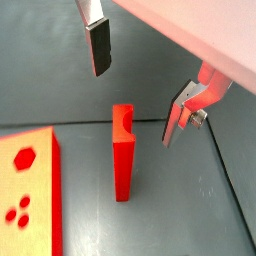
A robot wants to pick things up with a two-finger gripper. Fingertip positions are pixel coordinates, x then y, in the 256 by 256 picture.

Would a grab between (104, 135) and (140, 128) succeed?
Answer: Yes

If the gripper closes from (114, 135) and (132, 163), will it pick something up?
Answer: No

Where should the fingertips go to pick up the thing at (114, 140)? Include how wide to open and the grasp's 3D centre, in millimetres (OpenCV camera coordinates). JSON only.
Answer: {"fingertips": [[104, 142], [139, 141]], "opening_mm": 42, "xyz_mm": [-4, 13, 193]}

